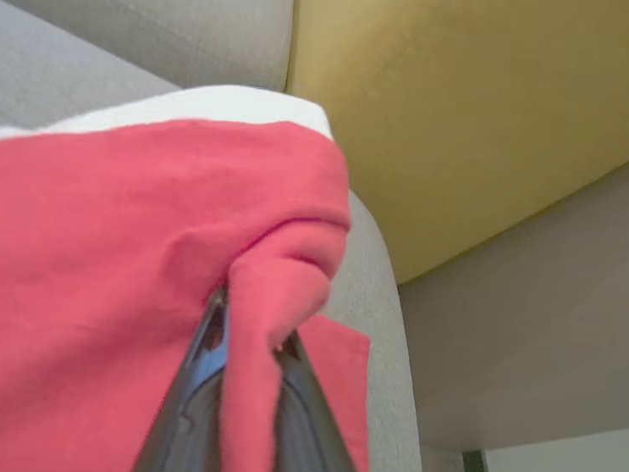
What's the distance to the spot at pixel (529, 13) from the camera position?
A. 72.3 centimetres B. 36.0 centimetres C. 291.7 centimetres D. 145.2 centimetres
B
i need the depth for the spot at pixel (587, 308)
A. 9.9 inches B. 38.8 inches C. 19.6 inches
C
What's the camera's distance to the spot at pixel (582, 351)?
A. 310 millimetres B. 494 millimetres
B
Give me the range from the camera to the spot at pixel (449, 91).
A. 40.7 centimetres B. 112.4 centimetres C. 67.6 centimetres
A
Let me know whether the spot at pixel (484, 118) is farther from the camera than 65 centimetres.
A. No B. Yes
A
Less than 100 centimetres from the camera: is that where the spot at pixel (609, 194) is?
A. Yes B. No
A
